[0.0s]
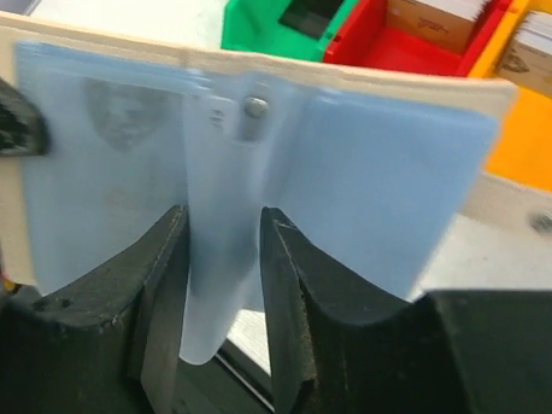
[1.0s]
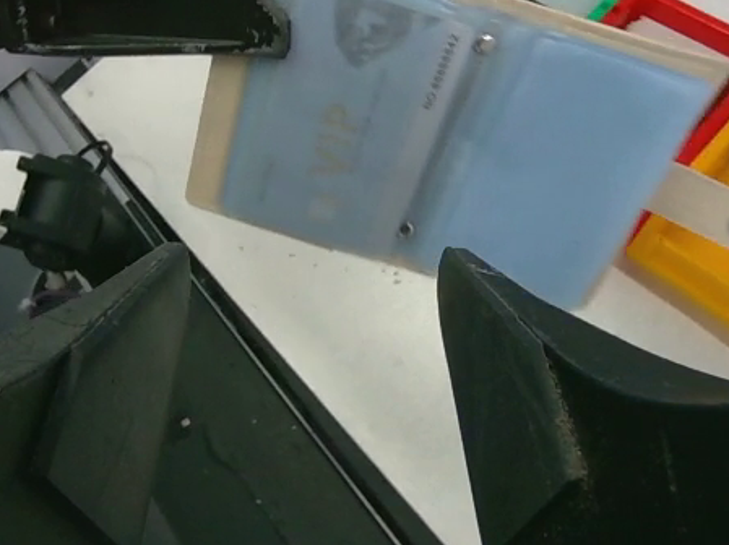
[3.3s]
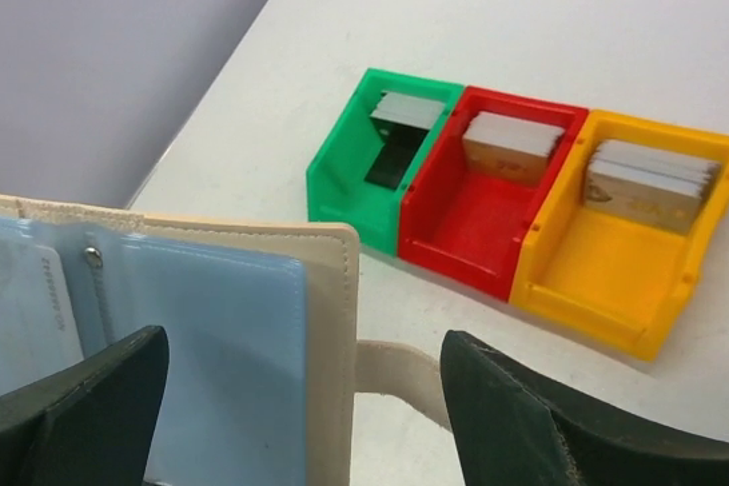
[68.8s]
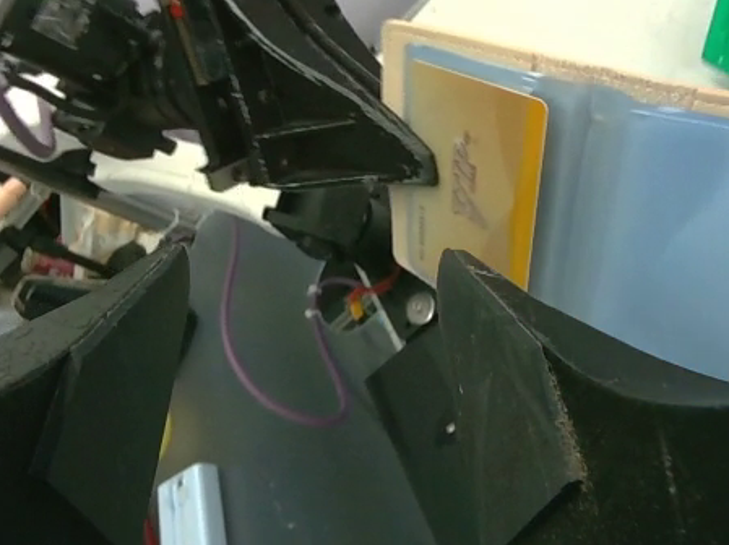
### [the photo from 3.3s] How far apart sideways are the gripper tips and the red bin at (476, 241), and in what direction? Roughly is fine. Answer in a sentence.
To be in line with the red bin at (476, 241), the fingertips should slide 170 mm right.

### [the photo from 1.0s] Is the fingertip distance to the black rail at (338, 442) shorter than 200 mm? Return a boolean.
false

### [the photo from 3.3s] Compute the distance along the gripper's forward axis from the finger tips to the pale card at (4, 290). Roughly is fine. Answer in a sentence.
The approach-axis offset between the TCP and the pale card at (4, 290) is 19 mm.

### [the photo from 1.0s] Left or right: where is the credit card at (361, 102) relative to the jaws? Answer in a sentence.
With respect to the fingers, the credit card at (361, 102) is located on the right.

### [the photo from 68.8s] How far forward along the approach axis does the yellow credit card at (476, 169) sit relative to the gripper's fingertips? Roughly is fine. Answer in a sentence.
For the fingertips to be even with the yellow credit card at (476, 169), the arm must advance 49 mm.

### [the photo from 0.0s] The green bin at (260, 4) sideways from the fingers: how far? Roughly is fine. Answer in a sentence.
Laterally, the green bin at (260, 4) lies away from the gripper tips by 33 mm right.

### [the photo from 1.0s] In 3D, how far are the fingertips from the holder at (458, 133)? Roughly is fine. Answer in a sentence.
Distance from the claw tips to the holder at (458, 133) is estimated at 77 mm.

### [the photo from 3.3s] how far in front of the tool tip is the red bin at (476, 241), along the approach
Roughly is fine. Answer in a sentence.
The along-axis distance from the fingertips to the red bin at (476, 241) works out to 289 mm.

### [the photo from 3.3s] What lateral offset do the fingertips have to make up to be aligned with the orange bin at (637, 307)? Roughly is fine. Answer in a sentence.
With respect to the gripper tips, the lateral displacement of the orange bin at (637, 307) is 283 mm right.

